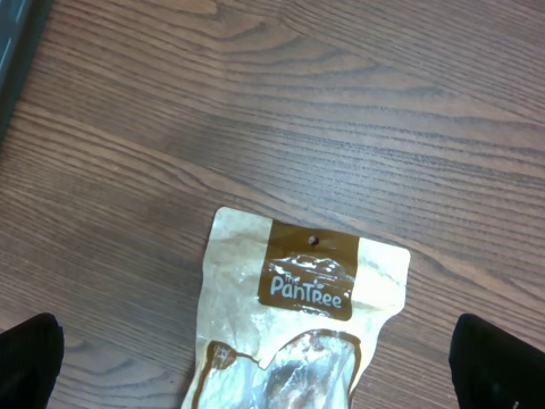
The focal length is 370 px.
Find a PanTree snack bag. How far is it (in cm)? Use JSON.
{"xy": [303, 285], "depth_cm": 26.7}
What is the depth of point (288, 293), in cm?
26.5
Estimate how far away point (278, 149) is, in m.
0.287
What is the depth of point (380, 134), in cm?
28.7
